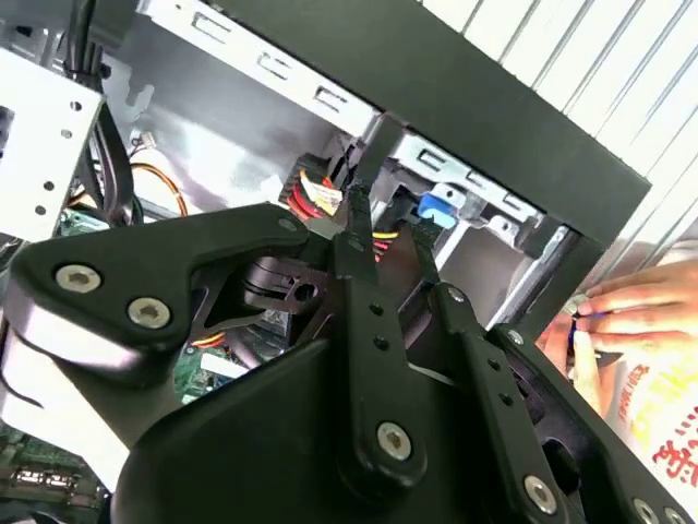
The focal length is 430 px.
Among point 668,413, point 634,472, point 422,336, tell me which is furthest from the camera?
point 668,413

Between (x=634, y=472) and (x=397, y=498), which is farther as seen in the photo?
(x=634, y=472)

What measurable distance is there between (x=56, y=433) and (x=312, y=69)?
12.6cm

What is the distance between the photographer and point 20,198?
15.0cm

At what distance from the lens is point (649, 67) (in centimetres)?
35.8

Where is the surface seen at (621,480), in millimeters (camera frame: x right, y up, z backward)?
(52, -42, -82)

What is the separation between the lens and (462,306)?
0.403 ft

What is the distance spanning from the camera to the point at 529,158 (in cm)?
17.6

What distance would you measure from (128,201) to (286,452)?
0.603ft

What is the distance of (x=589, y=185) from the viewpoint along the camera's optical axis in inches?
7.41

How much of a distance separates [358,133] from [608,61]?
0.303 metres

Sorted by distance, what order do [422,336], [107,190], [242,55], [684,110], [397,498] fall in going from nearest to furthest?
[397,498] < [422,336] < [242,55] < [107,190] < [684,110]

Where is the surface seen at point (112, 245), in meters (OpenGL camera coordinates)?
(-0.041, 0.003, -0.076)

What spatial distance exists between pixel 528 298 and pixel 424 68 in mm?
122

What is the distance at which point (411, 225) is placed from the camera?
15.4 cm

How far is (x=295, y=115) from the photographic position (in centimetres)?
31.1

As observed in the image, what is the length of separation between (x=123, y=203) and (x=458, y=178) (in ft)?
0.511

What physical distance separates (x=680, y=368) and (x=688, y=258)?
0.196 meters

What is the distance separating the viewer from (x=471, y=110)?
16.2 cm

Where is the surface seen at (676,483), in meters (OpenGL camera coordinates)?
(0.397, -0.269, -0.517)

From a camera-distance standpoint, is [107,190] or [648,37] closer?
[107,190]

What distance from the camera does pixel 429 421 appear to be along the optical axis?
0.079 meters

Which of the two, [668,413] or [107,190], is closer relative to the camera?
[107,190]
